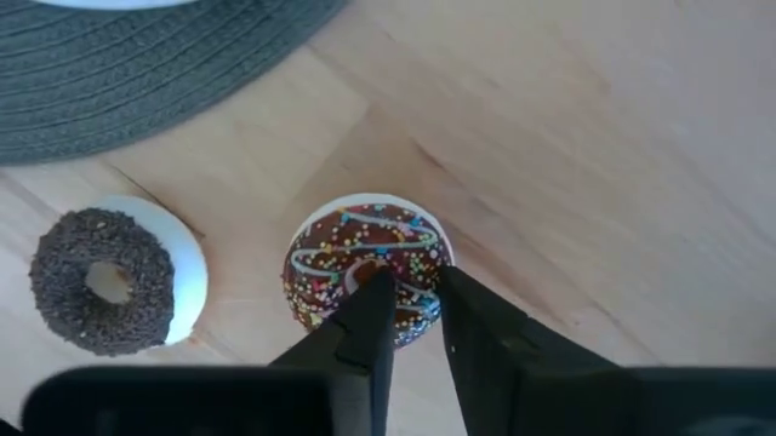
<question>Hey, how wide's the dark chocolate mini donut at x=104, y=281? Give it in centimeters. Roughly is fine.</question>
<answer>4cm</answer>
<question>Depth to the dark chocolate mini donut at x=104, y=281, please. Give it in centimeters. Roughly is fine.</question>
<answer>12cm</answer>
